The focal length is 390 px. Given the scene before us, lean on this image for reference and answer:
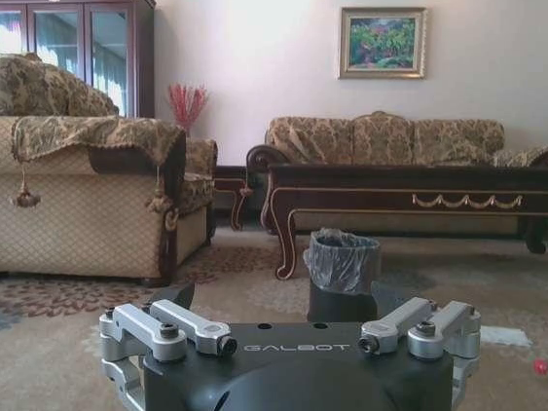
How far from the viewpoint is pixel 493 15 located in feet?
11.616

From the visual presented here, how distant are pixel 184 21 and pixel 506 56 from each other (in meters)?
3.046

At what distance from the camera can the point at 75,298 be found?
1.385 m

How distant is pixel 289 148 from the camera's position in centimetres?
295.9

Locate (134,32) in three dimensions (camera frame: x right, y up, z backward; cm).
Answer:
(-121.4, 150.8, -328.5)

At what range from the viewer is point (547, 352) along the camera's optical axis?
1.056m

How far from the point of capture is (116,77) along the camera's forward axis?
3.390 meters

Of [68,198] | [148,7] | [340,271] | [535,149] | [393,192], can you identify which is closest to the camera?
[340,271]

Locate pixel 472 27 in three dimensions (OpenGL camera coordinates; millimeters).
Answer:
(1837, 1647, -3559)

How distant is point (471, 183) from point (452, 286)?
44.5 centimetres

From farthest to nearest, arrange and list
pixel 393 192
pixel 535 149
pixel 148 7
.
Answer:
pixel 148 7
pixel 535 149
pixel 393 192

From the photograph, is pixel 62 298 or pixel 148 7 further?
pixel 148 7

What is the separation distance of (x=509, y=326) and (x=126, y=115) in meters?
3.124

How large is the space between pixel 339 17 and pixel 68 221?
123.60 inches

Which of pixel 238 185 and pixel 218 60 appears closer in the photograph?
pixel 238 185

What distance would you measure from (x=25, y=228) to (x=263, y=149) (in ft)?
5.450

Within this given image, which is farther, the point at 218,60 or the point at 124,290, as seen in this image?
the point at 218,60

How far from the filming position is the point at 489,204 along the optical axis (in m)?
1.643

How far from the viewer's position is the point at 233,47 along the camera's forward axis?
3666 millimetres

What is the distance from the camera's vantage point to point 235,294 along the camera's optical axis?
1491 millimetres

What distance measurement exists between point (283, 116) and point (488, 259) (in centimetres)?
221.7

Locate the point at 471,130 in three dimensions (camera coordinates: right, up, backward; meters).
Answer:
(1.698, 0.642, -3.322)

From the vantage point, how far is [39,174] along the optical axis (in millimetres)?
1439
